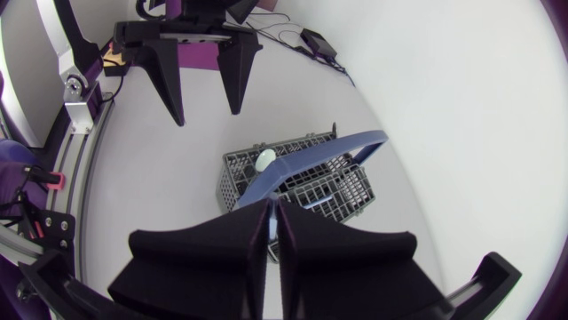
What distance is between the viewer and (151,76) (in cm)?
14.5

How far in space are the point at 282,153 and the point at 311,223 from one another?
23.1 centimetres

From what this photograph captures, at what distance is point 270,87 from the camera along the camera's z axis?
588 mm

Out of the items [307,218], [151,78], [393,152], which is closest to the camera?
[307,218]

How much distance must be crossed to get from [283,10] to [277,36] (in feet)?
3.426

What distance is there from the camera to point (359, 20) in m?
0.798

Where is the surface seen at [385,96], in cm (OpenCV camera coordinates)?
(44.9, -21.9, 71.9)

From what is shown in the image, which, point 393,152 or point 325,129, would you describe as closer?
point 325,129

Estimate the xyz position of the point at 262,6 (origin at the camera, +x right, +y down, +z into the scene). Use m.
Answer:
(-0.142, -1.490, 1.716)

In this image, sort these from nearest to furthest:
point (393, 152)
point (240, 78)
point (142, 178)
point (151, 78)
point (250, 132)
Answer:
point (151, 78), point (240, 78), point (142, 178), point (250, 132), point (393, 152)

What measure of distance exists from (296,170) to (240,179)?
10.2 cm

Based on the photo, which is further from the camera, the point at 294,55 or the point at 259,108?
the point at 294,55

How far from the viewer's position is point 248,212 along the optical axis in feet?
0.257

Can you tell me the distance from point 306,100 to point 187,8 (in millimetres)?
519

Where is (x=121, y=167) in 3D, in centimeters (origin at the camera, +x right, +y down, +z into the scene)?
(-28.2, 3.2, 28.8)

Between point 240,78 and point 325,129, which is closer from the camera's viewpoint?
point 240,78

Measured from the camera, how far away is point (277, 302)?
10.25 inches

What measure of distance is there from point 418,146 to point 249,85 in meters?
0.605

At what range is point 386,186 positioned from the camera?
0.533m

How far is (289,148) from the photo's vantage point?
30.5 cm

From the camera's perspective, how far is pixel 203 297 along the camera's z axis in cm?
2.8

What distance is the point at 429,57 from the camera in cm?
51.1

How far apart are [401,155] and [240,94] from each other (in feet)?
2.248
